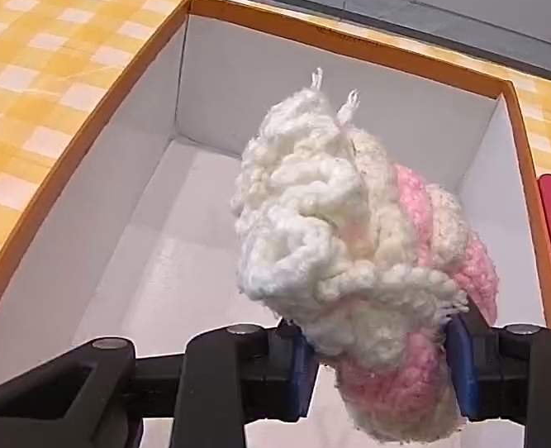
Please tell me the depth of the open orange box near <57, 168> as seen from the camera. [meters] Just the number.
0.231
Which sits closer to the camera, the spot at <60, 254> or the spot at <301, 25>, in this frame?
spot at <60, 254>
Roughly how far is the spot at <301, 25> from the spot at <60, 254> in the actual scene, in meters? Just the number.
0.194
